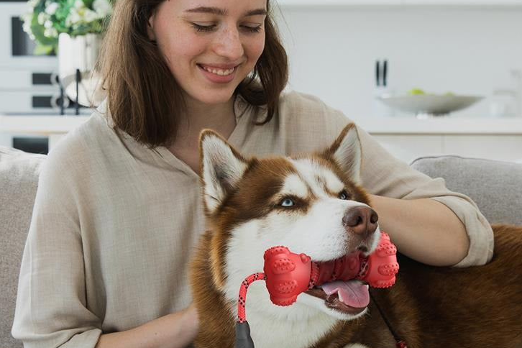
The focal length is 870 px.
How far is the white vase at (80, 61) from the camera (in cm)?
300.0
